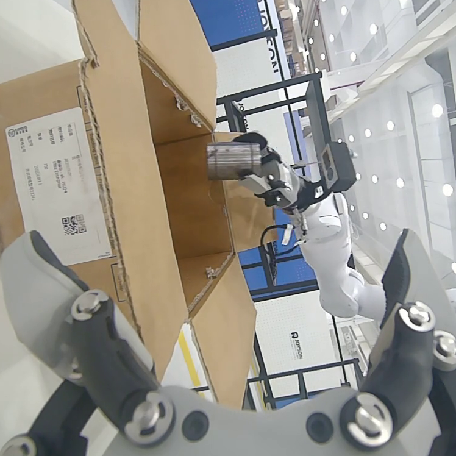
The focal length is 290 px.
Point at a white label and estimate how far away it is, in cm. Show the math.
Position in the image: (53, 169)
Edges: (41, 117), (73, 264)
Span in the image = √((73 − 41)² + (264 − 117)²) = 150 px
Real span ≈ 12.8 cm
Distance from the camera = focal length × real span ÷ span in the image = 290 × 12.8 ÷ 150 = 24.7 cm
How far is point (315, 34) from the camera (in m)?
6.257
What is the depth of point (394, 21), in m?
4.744
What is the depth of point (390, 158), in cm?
606.0
